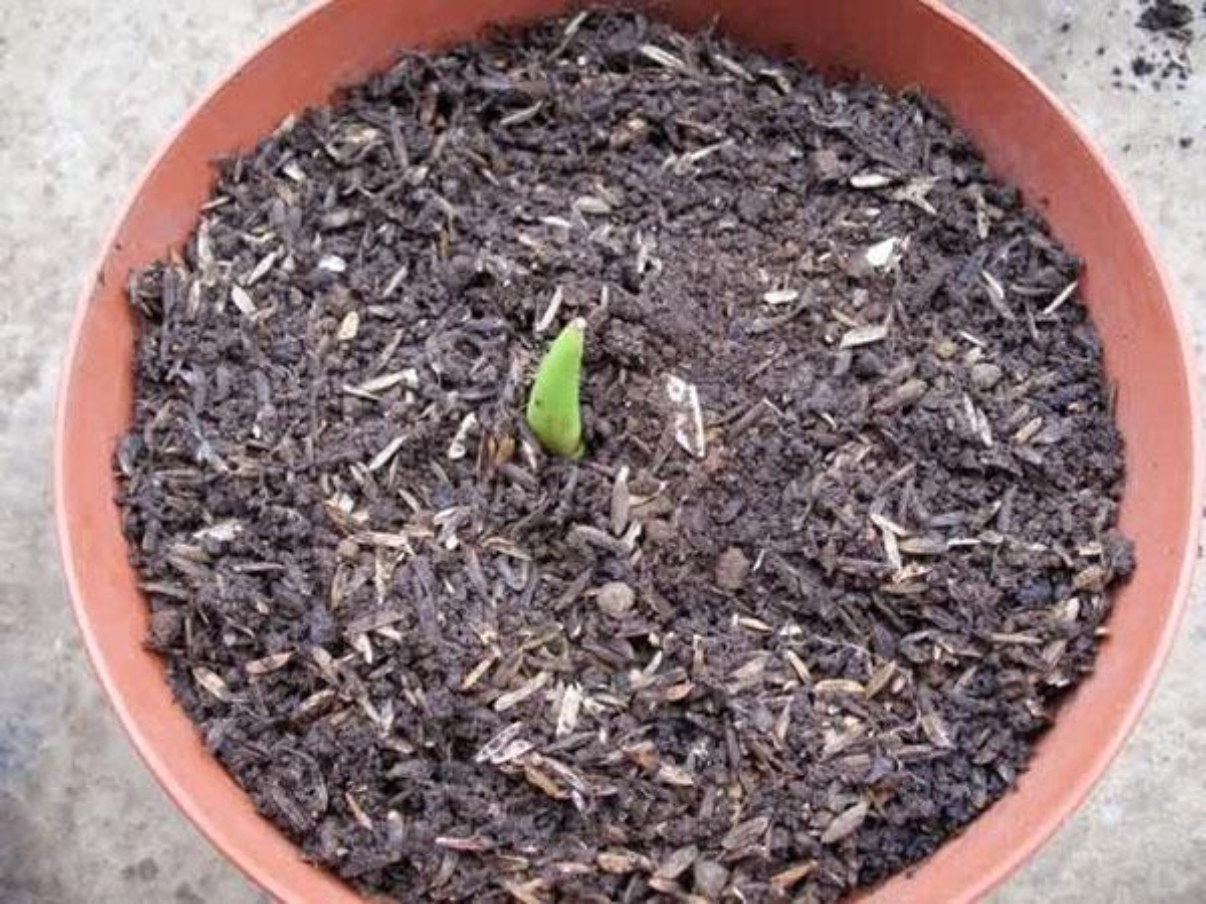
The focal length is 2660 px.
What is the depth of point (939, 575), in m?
0.46
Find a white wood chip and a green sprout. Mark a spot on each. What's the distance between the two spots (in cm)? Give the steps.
White wood chip: pixel (686, 414), depth ≈ 46.5 cm
Green sprout: pixel (559, 394), depth ≈ 44.5 cm
Offset in the image plane ≈ 2.2 cm
Depth offset = 46.5 - 44.5 = 2.0 cm
Straight-line distance = √(offset in the image plane² + depth offset²) = √(2.2² + 2.0²) = 3.0 cm
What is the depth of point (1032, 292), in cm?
48.1
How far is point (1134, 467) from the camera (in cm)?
47.0
